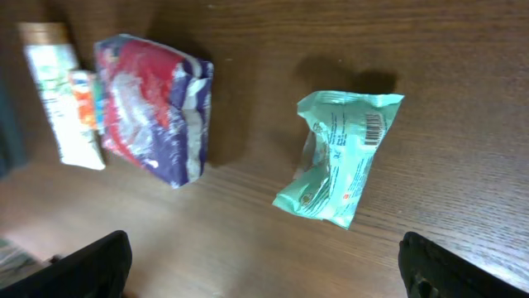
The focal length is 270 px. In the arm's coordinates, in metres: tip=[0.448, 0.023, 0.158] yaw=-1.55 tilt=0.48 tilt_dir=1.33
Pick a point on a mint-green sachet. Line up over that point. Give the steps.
Mint-green sachet: at (350, 118)
Going straight down, the gripper lands at: (331, 158)
Offset right in the picture: about 0.009 m
Offset up in the picture: about 0.027 m
Picture right, in the arm's axes = (cos(yaw), sin(yaw)) = (cos(-1.55), sin(-1.55)) = (0.021, -1.000)
Picture up, in the arm's axes = (-sin(yaw), cos(yaw)) = (1.000, 0.021)
Move = offset right * picture right + offset up * picture up = 0.009 * (0.021, -1.000) + 0.027 * (1.000, 0.021) = (0.027, -0.008) m
Target = tip + move = (0.448, 0.023) + (0.027, -0.008) = (0.475, 0.015) m
Distance to move = sqrt(0.027^2 + (-0.008)^2) = 0.028 m
Lined up before the move (within 0.02 m)? 0.028 >= 0.02, so no
